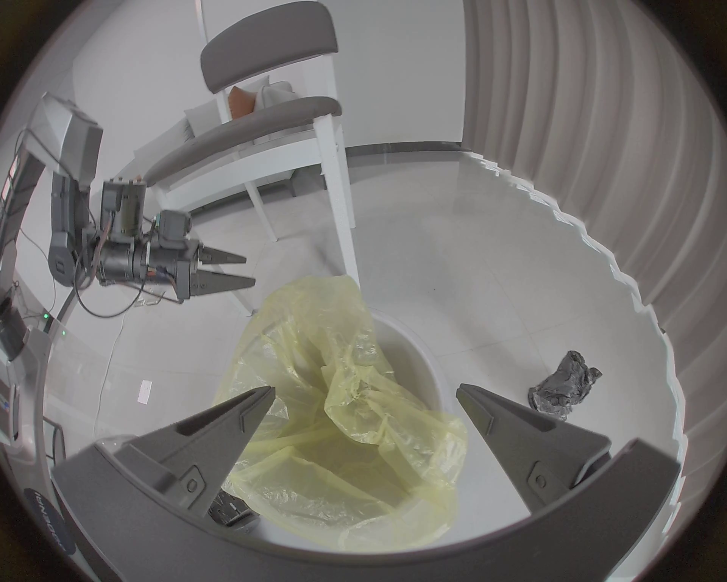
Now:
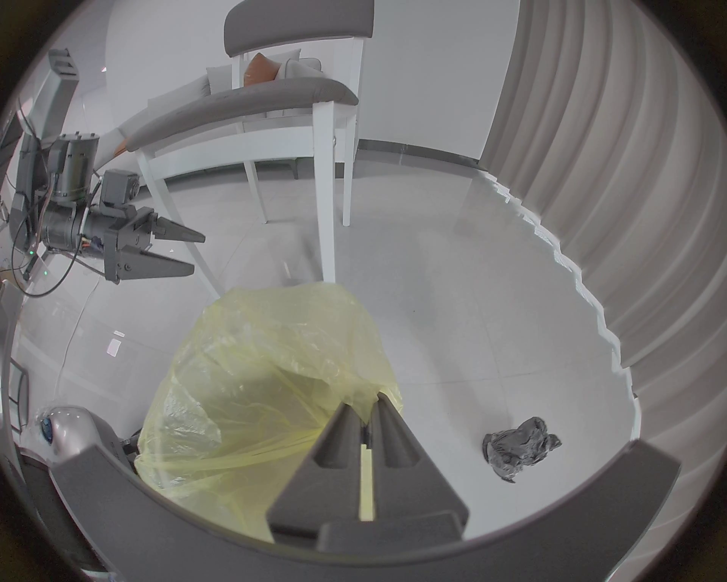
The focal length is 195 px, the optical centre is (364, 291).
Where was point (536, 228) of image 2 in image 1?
[531, 193]
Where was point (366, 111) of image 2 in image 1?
[348, 121]
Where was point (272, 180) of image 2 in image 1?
[272, 202]
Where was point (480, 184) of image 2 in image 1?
[467, 164]
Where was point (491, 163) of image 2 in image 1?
[473, 143]
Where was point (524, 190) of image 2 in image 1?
[510, 160]
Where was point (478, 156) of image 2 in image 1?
[460, 138]
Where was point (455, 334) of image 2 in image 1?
[477, 302]
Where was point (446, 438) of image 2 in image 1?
hidden
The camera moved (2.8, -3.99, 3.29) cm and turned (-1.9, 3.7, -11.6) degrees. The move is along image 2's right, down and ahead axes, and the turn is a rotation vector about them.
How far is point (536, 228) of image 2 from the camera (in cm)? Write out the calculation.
In image 1: (531, 193)
Lens distortion: too large to triangulate
Depth by eye ≈ 94.7 cm
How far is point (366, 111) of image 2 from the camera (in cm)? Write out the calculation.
In image 1: (348, 121)
Lens distortion: too large to triangulate
Depth by eye ≈ 123.5 cm
